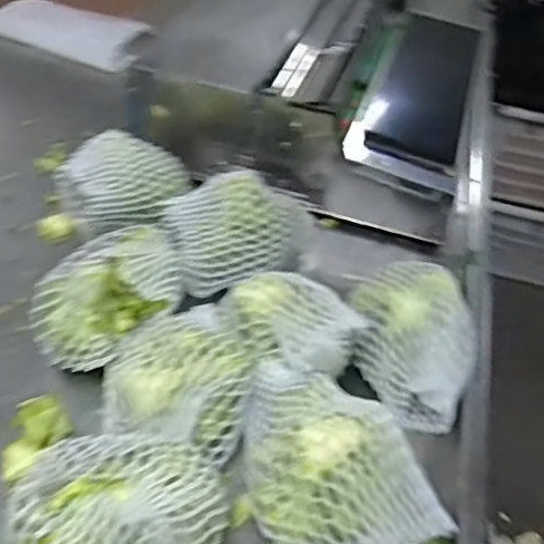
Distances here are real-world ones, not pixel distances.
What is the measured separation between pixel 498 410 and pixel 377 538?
1281 mm

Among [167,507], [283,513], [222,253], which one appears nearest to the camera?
[167,507]

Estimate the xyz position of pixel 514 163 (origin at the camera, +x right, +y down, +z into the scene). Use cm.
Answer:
(61.8, -28.0, 166.7)

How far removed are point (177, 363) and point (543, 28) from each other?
1.24 metres

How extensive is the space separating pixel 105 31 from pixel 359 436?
872 mm

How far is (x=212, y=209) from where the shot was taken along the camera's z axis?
2.294 ft

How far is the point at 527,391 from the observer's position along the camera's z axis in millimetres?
1706

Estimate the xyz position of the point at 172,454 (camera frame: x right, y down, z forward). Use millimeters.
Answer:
(-80, 144, 517)

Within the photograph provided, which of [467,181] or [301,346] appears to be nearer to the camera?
[301,346]

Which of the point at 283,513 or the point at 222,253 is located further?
the point at 222,253

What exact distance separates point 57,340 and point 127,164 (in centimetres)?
22.1

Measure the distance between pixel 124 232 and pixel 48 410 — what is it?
21.5cm

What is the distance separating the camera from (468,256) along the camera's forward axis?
2.575ft

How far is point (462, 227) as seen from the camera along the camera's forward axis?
82.4cm

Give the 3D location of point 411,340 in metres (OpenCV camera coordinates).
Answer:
(0.127, 0.062, 0.601)

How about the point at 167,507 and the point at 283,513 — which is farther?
the point at 283,513

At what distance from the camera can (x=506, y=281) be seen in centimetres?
187.5

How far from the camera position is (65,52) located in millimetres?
1067

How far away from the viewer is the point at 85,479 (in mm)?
502

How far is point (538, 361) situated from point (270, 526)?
1.39 metres

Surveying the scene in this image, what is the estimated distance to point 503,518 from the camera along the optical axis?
141.7cm

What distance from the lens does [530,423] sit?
5.545ft

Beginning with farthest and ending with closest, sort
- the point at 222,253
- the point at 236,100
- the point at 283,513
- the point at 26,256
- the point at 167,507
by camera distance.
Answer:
the point at 236,100
the point at 26,256
the point at 222,253
the point at 283,513
the point at 167,507
